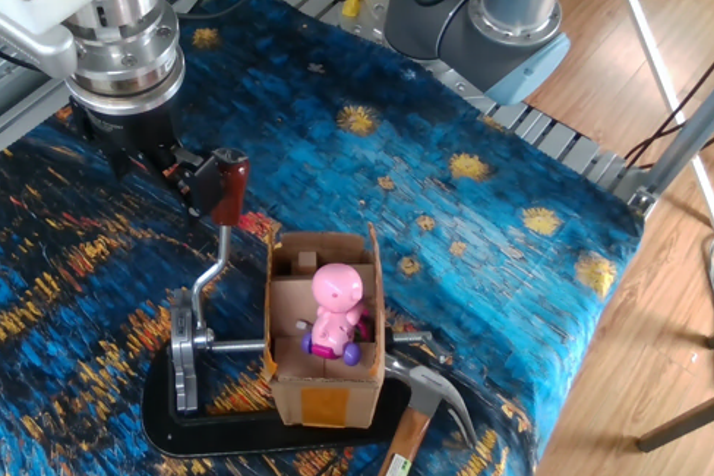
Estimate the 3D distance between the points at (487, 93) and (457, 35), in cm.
8.6
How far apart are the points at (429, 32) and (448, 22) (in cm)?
3.3
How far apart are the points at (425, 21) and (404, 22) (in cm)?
3.9
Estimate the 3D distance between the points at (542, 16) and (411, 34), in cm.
20.4
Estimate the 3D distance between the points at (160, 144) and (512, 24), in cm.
50.0
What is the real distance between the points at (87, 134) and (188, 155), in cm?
12.7
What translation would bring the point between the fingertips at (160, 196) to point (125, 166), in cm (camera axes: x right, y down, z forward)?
-3.5, -3.0, 0.3
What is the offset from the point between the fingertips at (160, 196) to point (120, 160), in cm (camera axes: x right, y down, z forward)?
-3.6, -3.4, -0.8
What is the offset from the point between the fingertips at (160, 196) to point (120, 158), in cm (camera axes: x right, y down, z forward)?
-3.6, -3.5, -0.9
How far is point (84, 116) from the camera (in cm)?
59.3
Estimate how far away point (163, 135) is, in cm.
53.4
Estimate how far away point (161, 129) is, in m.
0.528
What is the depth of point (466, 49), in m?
0.892
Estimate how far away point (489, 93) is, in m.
0.903
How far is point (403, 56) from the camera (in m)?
1.002
